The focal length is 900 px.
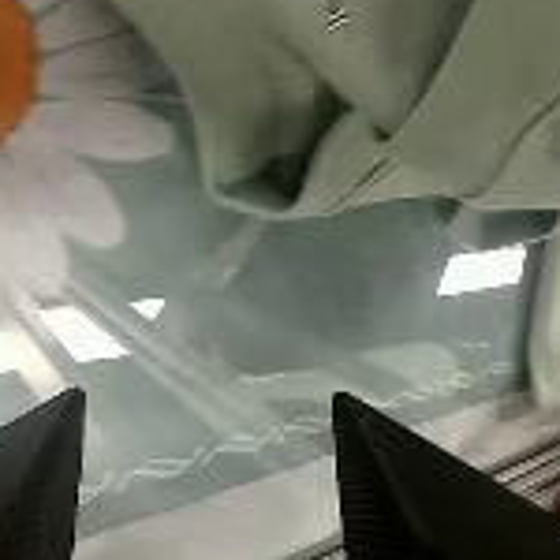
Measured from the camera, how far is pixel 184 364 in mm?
255

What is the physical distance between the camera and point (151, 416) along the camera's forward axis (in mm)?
254

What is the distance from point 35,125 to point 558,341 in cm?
32.9

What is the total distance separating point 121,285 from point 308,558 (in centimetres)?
18.9

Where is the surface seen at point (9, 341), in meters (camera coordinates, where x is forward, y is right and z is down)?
(0.205, -0.063, 0.014)

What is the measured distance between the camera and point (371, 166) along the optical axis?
25.8cm

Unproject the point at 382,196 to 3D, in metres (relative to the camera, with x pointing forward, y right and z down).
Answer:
(0.274, 0.031, -0.025)

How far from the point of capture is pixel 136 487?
0.26m

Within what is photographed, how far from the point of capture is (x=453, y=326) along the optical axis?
1.209 ft

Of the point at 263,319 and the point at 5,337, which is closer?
the point at 5,337

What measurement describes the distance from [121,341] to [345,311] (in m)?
0.10

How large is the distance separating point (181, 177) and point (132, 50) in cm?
3.8

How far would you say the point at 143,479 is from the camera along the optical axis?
0.867 ft

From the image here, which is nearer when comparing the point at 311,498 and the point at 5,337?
the point at 5,337

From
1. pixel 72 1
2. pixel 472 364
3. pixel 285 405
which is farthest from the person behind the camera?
pixel 472 364

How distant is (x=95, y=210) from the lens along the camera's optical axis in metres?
0.21

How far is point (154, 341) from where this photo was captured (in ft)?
0.79

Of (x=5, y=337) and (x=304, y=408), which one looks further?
(x=304, y=408)

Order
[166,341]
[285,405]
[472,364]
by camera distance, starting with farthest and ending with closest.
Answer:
[472,364] → [285,405] → [166,341]

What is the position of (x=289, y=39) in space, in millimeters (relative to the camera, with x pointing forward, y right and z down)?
(227, 2, -61)

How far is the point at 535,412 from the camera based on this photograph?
48.6 centimetres

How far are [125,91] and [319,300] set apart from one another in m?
0.11

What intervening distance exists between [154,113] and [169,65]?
12 mm
